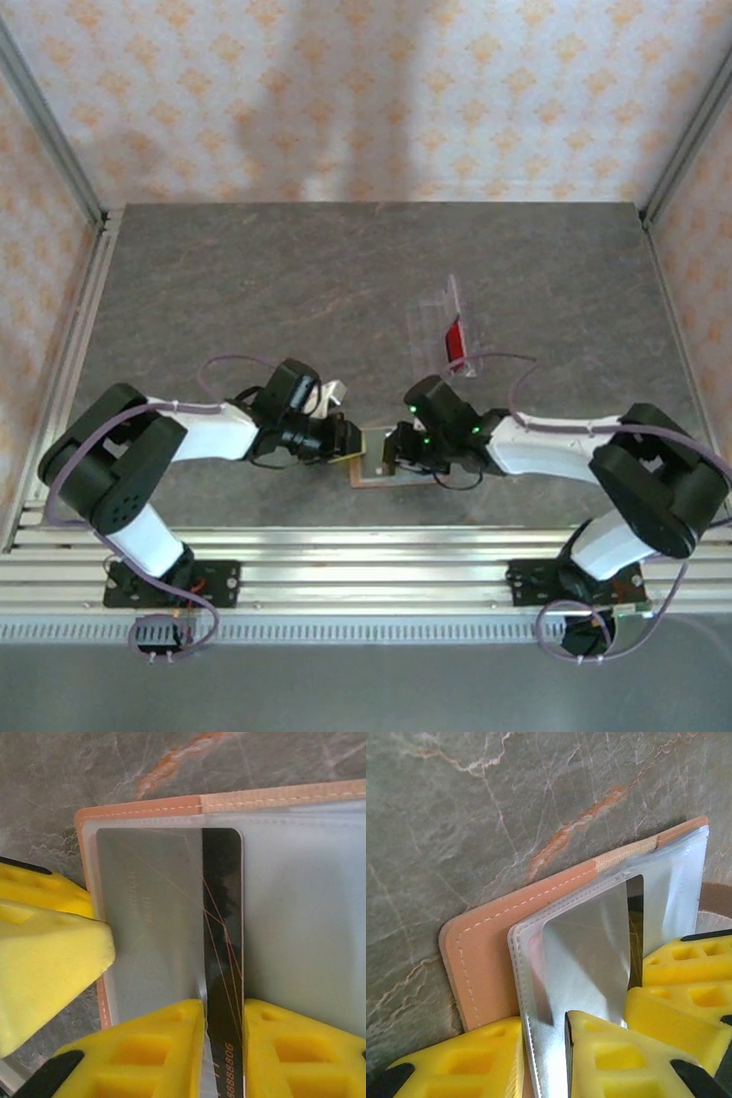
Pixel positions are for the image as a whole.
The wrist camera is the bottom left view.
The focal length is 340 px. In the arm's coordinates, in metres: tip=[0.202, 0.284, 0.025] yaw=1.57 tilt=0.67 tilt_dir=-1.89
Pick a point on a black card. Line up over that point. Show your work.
Black card: pixel (222, 934)
Going straight down, the gripper lands at: (226, 1011)
Error right in the picture ≈ -0.002 m
Error up in the picture ≈ 0.023 m
Picture right, in the arm's axes = (cos(yaw), sin(yaw)) = (cos(1.57), sin(1.57)) = (0.001, 1.000)
Picture up, in the arm's axes = (-sin(yaw), cos(yaw)) = (-1.000, 0.001)
Move = error right × picture right + error up × picture up = -0.002 × (0.001, 1.000) + 0.023 × (-1.000, 0.001) = (-0.023, -0.002) m
Target = tip + move = (0.202, 0.284) + (-0.023, -0.002) = (0.179, 0.282) m
Distance to move = √((-0.023)² + (-0.002)²) = 0.023 m
Lined up before moving (within 0.02 m)? 0.023 ≥ 0.02, so no
